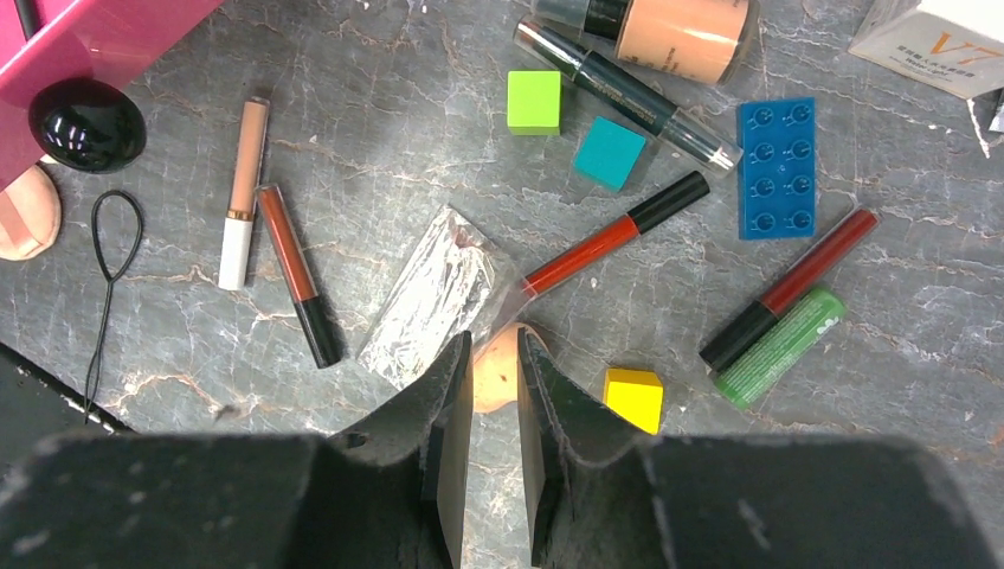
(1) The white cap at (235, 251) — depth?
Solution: Looking through the camera, the white cap at (235, 251) is about 11.0 inches away.
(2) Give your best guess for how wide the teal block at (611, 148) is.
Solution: Side to side, the width of the teal block at (611, 148) is about 1.0 inches.
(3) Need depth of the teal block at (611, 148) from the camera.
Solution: From the lens, the teal block at (611, 148) is about 9.1 inches away.
